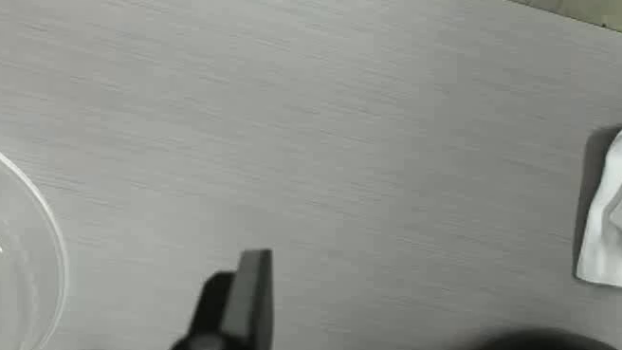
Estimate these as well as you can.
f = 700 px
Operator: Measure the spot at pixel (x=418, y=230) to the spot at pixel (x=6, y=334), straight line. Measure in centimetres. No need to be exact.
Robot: 37
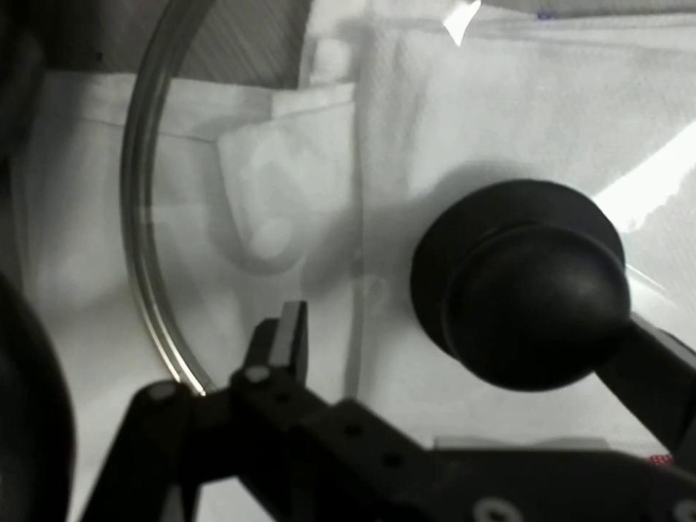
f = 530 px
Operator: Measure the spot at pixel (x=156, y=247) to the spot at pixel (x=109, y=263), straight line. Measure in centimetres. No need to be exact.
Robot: 2
